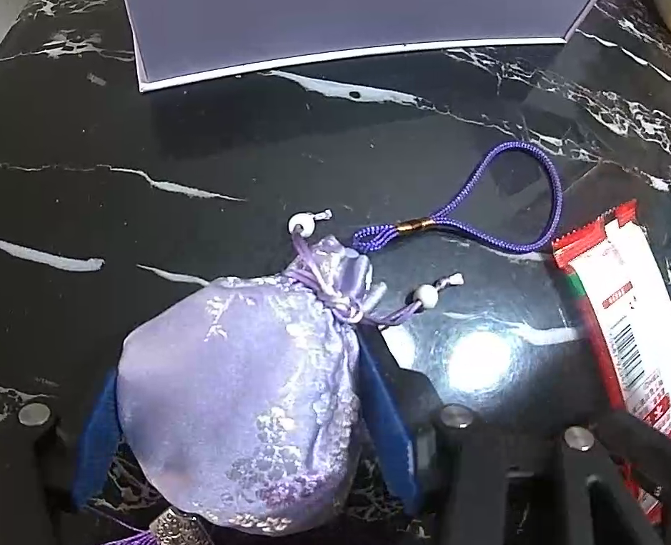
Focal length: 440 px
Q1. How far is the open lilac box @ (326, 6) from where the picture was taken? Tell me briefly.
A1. 135 millimeters, roughly.

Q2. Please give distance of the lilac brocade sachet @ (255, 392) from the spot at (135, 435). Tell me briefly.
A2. Close to 30 millimeters.

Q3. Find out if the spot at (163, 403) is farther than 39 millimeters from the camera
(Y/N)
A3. Y

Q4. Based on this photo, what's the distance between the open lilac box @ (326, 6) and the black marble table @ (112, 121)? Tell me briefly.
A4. I'd say 89 millimeters.

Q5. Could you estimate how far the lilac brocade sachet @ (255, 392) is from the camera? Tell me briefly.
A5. I'd estimate 90 millimeters.

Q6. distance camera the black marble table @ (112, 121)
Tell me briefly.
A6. It's roughly 140 millimeters from the lens.

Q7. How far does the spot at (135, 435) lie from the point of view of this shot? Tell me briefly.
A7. Roughly 87 millimeters.

